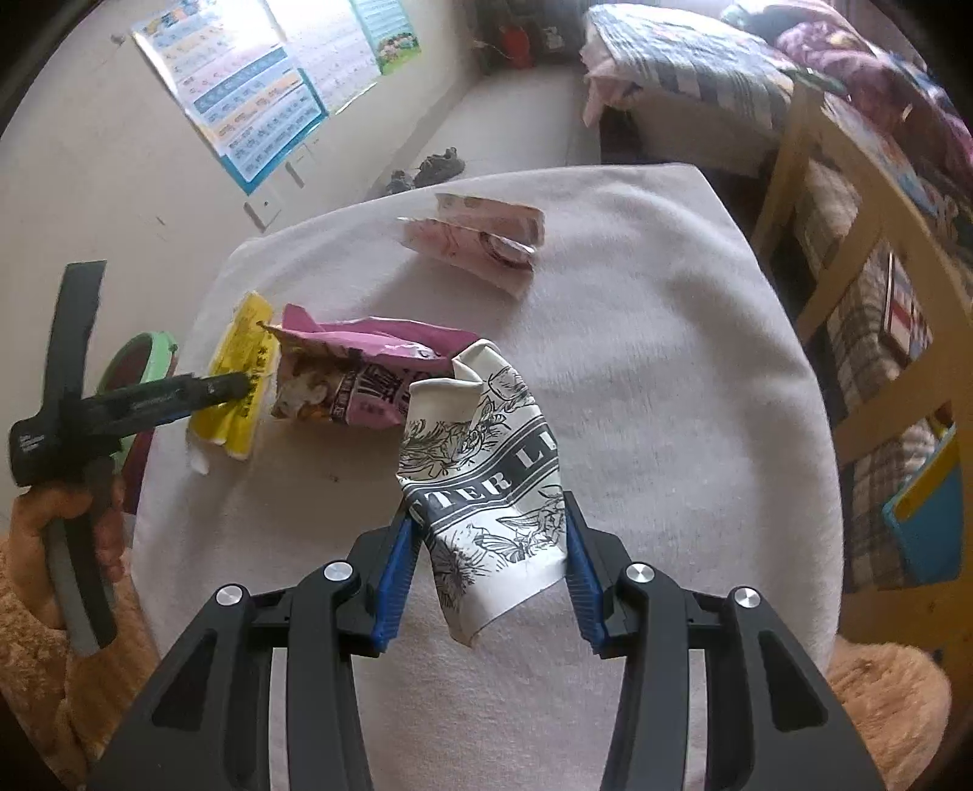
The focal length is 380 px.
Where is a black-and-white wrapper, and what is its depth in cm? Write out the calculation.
Location: (478, 460)
Edge pixels: (411, 513), (558, 464)
Size in the image = sqrt((558 - 411)**2 + (513 - 464)**2) = 155 px
Actual size ~ 4.6 cm
Distance from the camera = focal length * actual size / size in the image = 380 * 4.6 / 155 = 11.3 cm
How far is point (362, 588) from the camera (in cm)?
7.3
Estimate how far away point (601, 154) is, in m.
0.441
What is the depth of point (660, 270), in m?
0.211
